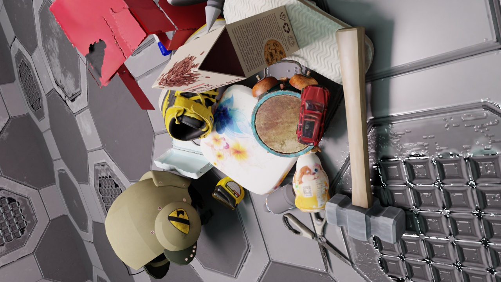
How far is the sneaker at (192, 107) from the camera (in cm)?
65.6
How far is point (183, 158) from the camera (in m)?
0.854
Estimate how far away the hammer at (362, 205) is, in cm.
53.0
